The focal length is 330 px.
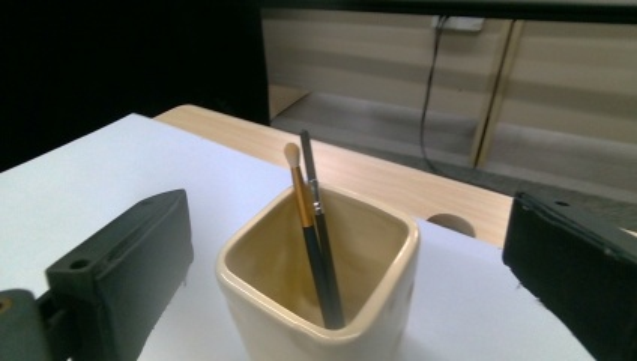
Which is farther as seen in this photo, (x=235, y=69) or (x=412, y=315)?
(x=235, y=69)

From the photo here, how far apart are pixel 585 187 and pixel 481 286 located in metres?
1.471

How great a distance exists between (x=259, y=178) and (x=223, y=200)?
52 millimetres

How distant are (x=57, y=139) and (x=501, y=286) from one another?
98.0cm

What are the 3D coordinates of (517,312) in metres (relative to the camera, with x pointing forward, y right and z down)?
(0.238, 0.147, 0.098)

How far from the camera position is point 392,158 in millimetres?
1577

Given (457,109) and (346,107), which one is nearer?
(457,109)

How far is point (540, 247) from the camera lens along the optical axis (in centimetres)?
7.7

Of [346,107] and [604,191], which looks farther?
[346,107]

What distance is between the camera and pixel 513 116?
127.2 centimetres

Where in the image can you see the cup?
(248, 260)

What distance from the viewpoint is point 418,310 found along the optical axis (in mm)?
245

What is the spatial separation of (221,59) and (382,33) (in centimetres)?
65.3

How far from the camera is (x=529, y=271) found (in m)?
0.082

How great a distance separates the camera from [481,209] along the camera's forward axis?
35.4 centimetres

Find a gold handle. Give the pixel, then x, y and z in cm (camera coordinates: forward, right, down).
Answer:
[302,203], at (18.7, -0.9, 1.4)

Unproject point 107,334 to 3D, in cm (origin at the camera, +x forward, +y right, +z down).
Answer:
(5.8, -3.7, 2.8)

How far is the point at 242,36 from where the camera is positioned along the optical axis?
1.194 meters

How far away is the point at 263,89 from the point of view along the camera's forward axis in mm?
1374
